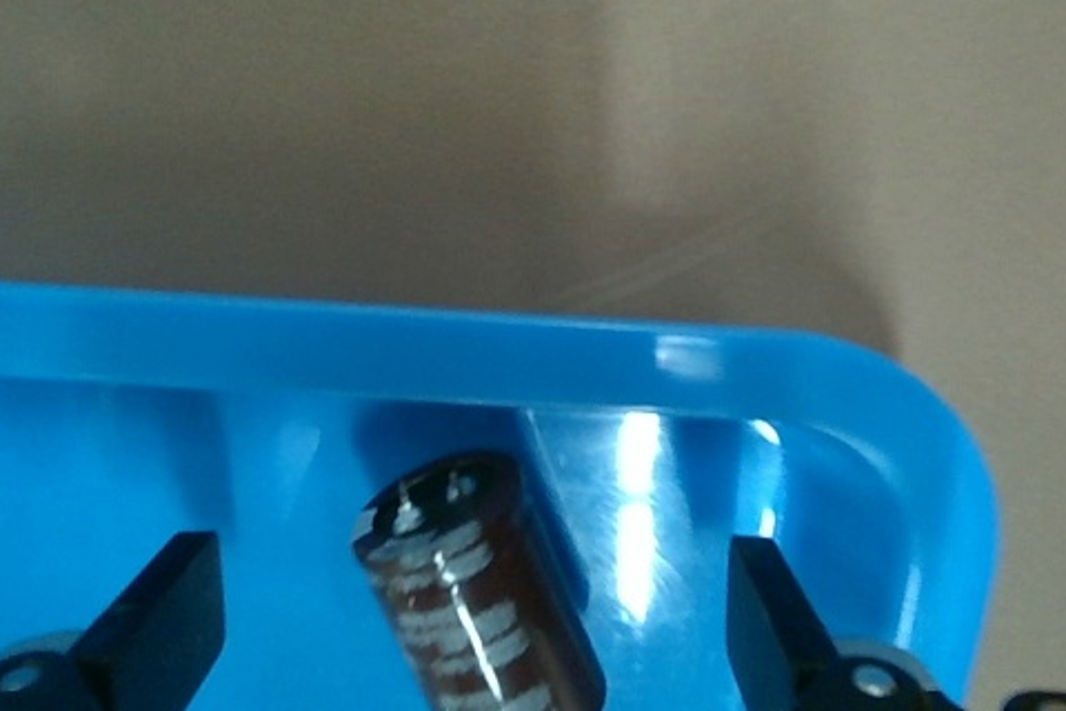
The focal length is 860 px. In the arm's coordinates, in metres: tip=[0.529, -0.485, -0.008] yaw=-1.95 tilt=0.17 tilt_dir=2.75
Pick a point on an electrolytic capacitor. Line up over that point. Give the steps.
Electrolytic capacitor: at (447, 543)
Where the gripper would land: (472, 590)
Offset right in the image ≈ -0.001 m
Offset up in the image ≈ 0.027 m
Image right, in the arm's axes = (cos(yaw), sin(yaw)) = (cos(-1.95), sin(-1.95)) = (-0.370, -0.929)
Image up, in the arm's axes = (-sin(yaw), cos(yaw)) = (0.929, -0.370)
Move = offset right × image right + offset up × image up = -0.001 × (-0.370, -0.929) + 0.027 × (0.929, -0.370) = (0.025, -0.009) m
Goal = tip + move = (0.529, -0.485) + (0.025, -0.009) = (0.554, -0.494) m
Distance to move = √(0.025² + (-0.009)²) = 0.027 m
Lined up to begin with (within 0.02 m)? 0.027 ≥ 0.02, so no
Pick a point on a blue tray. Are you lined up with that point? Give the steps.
Blue tray: at (14, 438)
Where the gripper would land: (472, 590)
Offset right in the image ≈ -0.081 m
Offset up in the image ≈ 0.033 m
Image right, in the arm's axes = (cos(yaw), sin(yaw)) = (cos(-1.95), sin(-1.95)) = (-0.370, -0.929)
Image up, in the arm's axes = (-sin(yaw), cos(yaw)) = (0.929, -0.370)
Move = offset right × image right + offset up × image up = -0.081 × (-0.370, -0.929) + 0.033 × (0.929, -0.370) = (0.061, 0.063) m
Goal = tip + move = (0.529, -0.485) + (0.061, 0.063) = (0.590, -0.422) m
Distance to move = √(0.061² + 0.063²) = 0.088 m
Lined up (within 0.02 m)? 0.088 ≥ 0.02, so no
